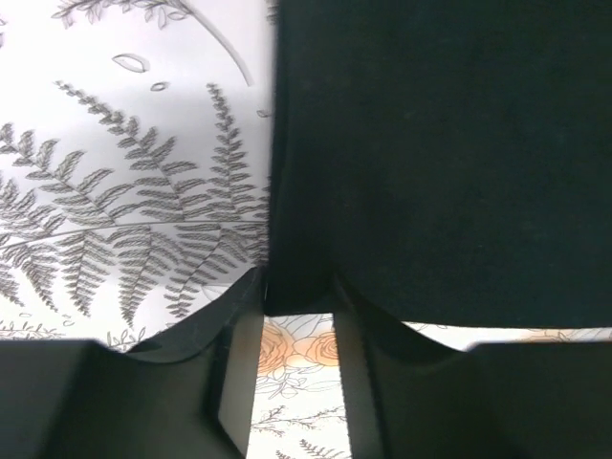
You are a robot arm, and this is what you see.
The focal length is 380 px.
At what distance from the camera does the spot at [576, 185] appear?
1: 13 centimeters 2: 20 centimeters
1: 13 centimeters
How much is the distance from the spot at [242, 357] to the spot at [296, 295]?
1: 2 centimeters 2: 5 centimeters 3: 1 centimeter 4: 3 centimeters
2: 5 centimeters
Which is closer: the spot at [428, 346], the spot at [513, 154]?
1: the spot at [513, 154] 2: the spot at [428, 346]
2: the spot at [428, 346]
